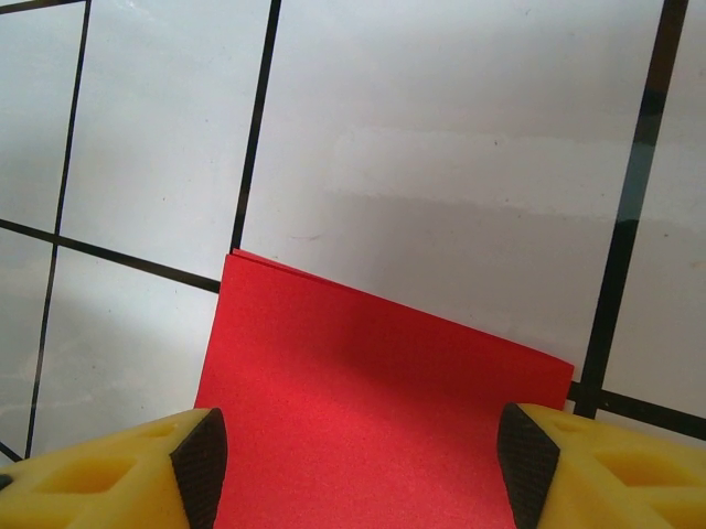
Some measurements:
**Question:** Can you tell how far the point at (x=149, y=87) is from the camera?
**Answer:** I'd say 15.5 cm.

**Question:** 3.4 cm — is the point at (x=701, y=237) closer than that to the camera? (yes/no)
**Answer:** No

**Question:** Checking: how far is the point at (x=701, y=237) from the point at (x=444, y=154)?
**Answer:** Approximately 5.3 cm.

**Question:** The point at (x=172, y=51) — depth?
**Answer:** Depth: 14.9 cm.

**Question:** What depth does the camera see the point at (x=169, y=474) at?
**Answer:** Close to 6.9 cm.

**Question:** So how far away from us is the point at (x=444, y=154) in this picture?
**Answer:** The depth is 10.3 cm.

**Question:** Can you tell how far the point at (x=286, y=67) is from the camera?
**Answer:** 12.6 cm.

